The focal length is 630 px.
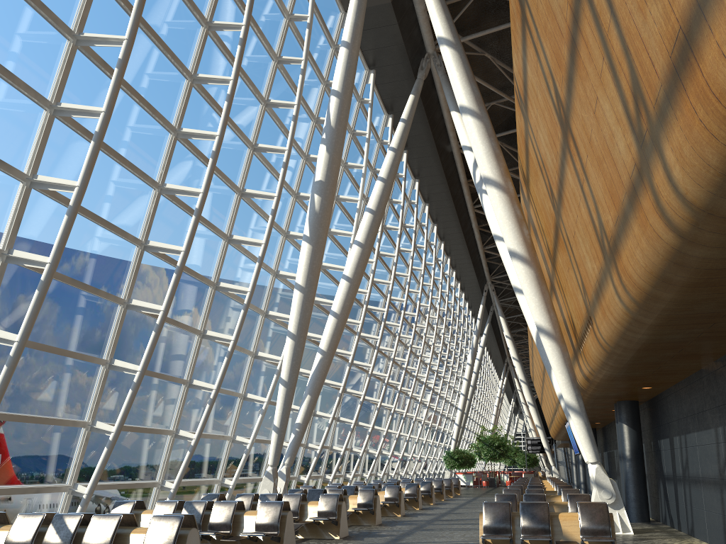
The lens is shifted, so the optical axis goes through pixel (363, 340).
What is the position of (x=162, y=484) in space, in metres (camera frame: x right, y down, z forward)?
(-4.27, 3.09, 13.32)

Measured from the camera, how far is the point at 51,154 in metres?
9.17

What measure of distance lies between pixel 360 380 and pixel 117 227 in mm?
16350

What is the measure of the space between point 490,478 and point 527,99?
38685 mm

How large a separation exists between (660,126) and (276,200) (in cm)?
1044

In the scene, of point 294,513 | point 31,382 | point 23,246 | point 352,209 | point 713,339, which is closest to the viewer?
point 713,339

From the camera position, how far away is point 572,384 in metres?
13.2

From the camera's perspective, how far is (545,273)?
561 inches

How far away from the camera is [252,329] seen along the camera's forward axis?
16.1 meters

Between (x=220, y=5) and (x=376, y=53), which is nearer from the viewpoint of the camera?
(x=220, y=5)

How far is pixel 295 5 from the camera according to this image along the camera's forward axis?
15.1 meters

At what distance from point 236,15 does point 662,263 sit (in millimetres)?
10798

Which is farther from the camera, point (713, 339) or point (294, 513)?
point (294, 513)

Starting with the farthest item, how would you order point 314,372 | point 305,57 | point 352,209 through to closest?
point 352,209, point 314,372, point 305,57

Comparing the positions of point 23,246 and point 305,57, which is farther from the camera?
point 305,57

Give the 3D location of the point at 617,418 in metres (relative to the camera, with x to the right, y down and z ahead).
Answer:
(6.82, 2.10, 16.71)

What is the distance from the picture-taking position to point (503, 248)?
655 inches

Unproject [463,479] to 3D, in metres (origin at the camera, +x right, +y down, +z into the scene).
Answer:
(7.21, 10.02, 44.90)

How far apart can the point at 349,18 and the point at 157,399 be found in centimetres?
952

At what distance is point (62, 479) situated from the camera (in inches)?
418

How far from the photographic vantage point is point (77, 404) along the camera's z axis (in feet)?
34.9

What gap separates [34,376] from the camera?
380 inches

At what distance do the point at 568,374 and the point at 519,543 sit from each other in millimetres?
5126
